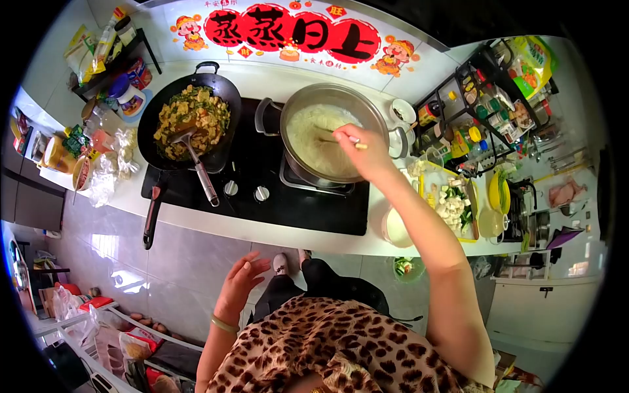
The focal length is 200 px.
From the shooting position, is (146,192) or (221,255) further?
(221,255)

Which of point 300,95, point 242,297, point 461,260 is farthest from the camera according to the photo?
point 300,95

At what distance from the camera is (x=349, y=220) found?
23.56 inches

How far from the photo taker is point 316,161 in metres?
0.48

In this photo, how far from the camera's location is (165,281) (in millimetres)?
1091

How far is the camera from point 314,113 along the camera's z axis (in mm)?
512

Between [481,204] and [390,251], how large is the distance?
2.518 feet

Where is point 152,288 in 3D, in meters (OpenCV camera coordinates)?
(-1.174, 0.714, 1.081)

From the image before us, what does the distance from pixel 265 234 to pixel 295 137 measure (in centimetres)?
27.6

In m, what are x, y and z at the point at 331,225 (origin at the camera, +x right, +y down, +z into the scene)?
(0.074, 0.090, 0.590)

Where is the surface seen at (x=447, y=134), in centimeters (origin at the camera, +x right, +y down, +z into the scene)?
(51.8, -22.4, 57.7)

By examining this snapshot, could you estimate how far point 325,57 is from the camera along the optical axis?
0.56m

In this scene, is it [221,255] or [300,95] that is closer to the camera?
[300,95]

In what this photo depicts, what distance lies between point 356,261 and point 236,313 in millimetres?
1211

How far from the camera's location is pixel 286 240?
564 mm

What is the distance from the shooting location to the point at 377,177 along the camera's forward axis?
0.32 meters

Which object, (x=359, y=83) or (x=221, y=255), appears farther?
(x=221, y=255)

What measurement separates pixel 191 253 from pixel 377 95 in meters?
1.44

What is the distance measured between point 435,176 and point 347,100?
48.7 centimetres

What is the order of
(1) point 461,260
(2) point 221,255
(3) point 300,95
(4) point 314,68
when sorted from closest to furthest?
(1) point 461,260, (3) point 300,95, (4) point 314,68, (2) point 221,255

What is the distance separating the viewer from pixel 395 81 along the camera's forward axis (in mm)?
609

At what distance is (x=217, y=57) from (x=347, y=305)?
0.85m

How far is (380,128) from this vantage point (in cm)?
47.7
